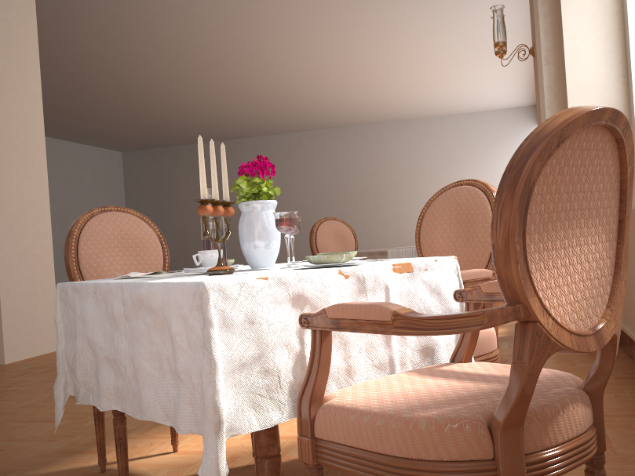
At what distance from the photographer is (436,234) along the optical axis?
2.50 metres

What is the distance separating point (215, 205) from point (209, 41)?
9817 mm

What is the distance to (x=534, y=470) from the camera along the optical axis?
1.15 metres

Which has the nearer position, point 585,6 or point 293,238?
point 293,238

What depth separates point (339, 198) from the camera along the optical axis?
19630 millimetres

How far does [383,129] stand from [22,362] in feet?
49.5

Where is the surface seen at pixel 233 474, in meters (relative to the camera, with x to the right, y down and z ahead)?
(-0.28, 0.78, 2.28)

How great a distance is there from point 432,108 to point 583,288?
55.8 feet

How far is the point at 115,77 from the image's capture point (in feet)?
41.4

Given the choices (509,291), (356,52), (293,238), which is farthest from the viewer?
(356,52)

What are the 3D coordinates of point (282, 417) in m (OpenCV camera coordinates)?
(-0.07, 0.37, 1.42)

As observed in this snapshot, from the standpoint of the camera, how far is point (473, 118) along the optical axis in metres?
18.6

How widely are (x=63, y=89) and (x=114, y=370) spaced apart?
41.9 feet

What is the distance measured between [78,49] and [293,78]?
4.22 metres

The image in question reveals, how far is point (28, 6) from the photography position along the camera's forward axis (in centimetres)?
585

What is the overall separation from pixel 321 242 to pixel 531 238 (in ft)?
12.8

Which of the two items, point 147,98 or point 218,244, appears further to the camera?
point 147,98

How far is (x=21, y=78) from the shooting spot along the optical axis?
224 inches

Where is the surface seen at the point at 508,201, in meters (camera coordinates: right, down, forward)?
(0.29, -0.06, 1.06)

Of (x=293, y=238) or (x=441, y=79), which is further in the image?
(x=441, y=79)

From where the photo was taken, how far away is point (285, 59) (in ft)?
40.0

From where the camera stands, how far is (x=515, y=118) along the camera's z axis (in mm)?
18305

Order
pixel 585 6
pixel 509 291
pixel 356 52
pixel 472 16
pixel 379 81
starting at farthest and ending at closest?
pixel 379 81 → pixel 356 52 → pixel 472 16 → pixel 585 6 → pixel 509 291
